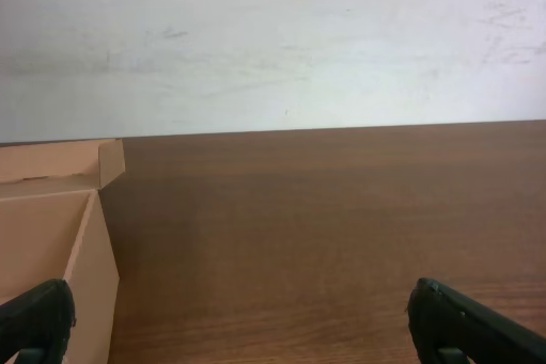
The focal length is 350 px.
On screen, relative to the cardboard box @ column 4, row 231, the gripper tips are lower.
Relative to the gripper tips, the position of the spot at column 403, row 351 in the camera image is lower.
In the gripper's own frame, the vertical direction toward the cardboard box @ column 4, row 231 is down.
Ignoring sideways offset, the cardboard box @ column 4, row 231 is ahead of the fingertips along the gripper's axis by 15.8 centimeters.
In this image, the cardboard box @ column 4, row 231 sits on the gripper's left.
